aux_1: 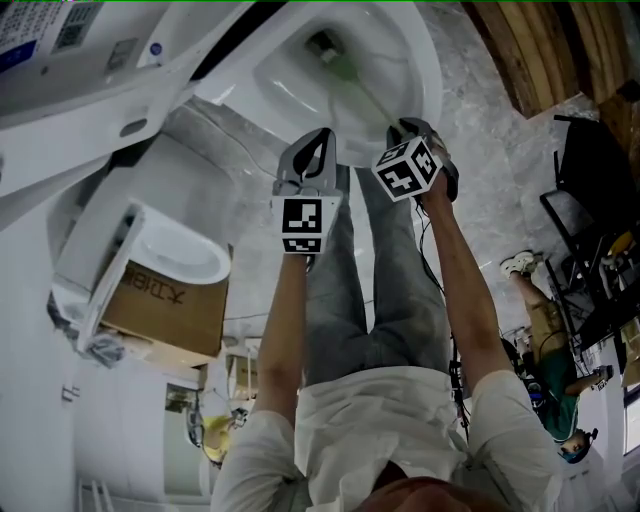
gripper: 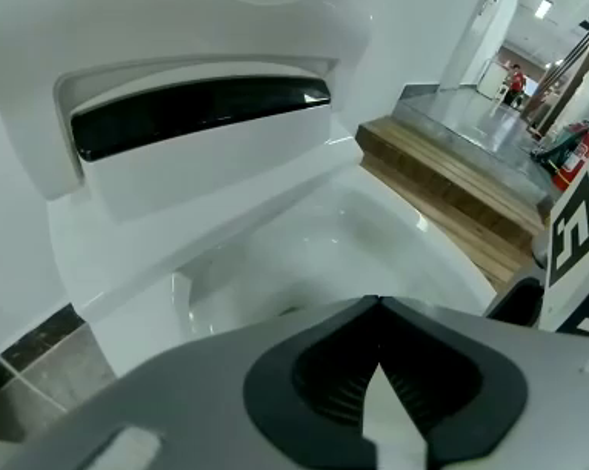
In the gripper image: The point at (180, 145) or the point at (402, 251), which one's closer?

The point at (180, 145) is nearer the lens.

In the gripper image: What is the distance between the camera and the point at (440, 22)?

It's about 693mm away.

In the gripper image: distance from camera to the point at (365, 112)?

Roughly 866mm.

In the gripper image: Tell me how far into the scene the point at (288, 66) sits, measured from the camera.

Depth: 241mm.

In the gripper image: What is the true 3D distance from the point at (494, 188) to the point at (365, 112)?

Around 692mm.

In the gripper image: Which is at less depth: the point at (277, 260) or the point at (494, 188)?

The point at (277, 260) sits closer.

